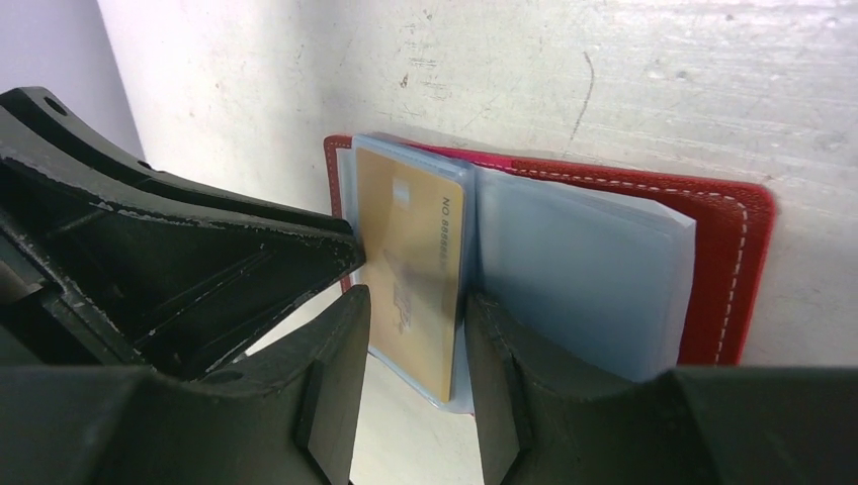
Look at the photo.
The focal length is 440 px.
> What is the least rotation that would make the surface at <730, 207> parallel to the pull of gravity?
89 degrees
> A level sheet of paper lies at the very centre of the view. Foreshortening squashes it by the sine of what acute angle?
38 degrees
